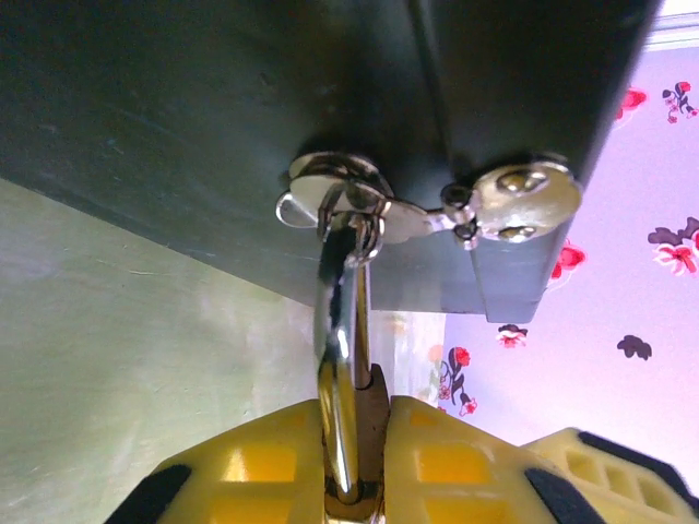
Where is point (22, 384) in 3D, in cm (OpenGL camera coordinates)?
(-6.2, -2.3, -8.1)

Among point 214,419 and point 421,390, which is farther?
point 421,390

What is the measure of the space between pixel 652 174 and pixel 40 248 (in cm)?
77.9

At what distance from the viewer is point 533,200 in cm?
6.2

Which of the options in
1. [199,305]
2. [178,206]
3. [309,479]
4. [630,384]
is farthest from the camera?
[630,384]

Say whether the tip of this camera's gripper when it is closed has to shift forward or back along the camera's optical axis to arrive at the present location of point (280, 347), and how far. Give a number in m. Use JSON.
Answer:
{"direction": "forward", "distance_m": 0.078}

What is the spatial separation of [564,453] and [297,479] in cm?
10.7

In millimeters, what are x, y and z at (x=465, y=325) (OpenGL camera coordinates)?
(186, -102, -685)

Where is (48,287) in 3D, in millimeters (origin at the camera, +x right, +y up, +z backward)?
(-60, -5, -84)

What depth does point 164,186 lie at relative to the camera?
75 millimetres

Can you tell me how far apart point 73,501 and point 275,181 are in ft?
0.27

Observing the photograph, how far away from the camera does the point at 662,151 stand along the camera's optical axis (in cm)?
64.9

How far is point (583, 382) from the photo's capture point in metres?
0.62

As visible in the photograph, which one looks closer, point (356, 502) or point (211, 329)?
point (356, 502)

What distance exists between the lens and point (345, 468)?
7.1cm

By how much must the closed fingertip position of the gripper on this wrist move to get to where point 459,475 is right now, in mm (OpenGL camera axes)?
(17, -6, 24)

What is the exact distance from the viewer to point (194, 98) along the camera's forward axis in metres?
0.05

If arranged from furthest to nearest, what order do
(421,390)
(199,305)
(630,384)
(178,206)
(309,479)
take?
(630,384)
(421,390)
(199,305)
(178,206)
(309,479)

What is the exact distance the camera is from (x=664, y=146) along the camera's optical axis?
0.65m

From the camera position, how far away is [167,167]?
6.9 centimetres

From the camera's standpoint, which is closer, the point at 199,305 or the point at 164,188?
the point at 164,188

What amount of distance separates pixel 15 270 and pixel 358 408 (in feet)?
0.23

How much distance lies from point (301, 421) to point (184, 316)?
0.06m

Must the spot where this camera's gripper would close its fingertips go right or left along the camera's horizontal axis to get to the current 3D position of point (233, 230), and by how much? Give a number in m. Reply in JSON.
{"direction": "left", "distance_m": 0.027}

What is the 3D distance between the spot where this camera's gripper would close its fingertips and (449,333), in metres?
0.62

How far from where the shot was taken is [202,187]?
0.244 feet

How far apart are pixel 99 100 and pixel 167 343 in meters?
0.08
